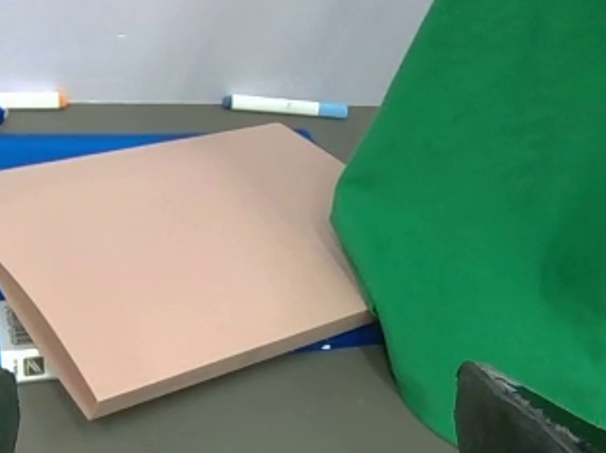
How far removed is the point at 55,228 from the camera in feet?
1.54

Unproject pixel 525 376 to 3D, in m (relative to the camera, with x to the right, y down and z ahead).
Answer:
(0.138, 0.095, 0.480)

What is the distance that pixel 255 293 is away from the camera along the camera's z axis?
0.46 meters

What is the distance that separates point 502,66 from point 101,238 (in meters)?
0.27

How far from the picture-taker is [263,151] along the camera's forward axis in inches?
24.67

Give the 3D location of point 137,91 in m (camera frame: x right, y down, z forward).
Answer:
(-0.147, -0.119, 0.668)

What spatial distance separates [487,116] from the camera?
0.48 m

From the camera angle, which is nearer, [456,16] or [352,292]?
[456,16]

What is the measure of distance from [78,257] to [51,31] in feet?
0.80

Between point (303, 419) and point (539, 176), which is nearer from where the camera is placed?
point (303, 419)

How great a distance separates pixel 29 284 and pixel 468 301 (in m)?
0.27

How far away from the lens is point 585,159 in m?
0.47

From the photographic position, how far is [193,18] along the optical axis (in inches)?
25.45

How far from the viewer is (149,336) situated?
401 mm

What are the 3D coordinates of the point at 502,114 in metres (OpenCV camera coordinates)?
(0.119, -0.067, 0.475)

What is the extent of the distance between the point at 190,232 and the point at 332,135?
0.25 m

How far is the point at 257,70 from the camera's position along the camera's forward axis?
0.71 meters

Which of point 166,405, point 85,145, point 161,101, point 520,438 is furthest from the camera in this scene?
point 161,101

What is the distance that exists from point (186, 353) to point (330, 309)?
10.8 cm

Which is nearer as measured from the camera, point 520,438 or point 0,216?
point 520,438

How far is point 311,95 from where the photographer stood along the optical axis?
0.75 metres

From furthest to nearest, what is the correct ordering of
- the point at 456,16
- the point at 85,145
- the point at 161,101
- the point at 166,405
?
1. the point at 161,101
2. the point at 85,145
3. the point at 456,16
4. the point at 166,405

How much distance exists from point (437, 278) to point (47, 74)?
14.31 inches
